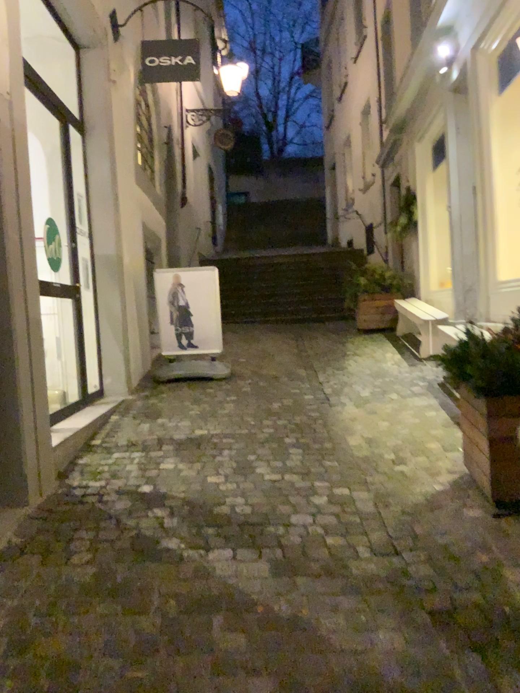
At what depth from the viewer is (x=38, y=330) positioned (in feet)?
9.94

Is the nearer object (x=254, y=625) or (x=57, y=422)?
(x=254, y=625)

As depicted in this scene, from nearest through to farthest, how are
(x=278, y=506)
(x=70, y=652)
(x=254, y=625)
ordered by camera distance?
(x=70, y=652), (x=254, y=625), (x=278, y=506)

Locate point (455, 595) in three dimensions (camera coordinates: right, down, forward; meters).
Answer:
(0.70, 0.92, 2.06)

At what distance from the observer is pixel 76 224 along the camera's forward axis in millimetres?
4699

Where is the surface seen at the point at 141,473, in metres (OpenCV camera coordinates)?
(-0.68, 0.77, 3.31)

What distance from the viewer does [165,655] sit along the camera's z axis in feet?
5.87

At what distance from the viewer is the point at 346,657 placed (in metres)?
1.77

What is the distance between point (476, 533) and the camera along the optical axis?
2463 mm

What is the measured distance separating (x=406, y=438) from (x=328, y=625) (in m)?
1.94

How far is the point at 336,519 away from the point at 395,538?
31 centimetres

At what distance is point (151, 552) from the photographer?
2.42 m

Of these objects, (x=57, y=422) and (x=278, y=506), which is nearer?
(x=278, y=506)

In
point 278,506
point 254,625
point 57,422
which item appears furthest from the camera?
point 57,422

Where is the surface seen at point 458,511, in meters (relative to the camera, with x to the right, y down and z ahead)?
(0.92, 0.80, 2.66)

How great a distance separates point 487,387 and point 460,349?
241 millimetres

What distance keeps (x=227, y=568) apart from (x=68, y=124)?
3778 millimetres

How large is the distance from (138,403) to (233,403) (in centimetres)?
80

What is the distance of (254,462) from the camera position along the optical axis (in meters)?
3.45

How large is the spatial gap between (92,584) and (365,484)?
151 cm

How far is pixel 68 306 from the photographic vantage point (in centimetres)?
447

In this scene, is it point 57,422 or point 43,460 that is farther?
point 57,422

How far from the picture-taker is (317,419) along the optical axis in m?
4.29
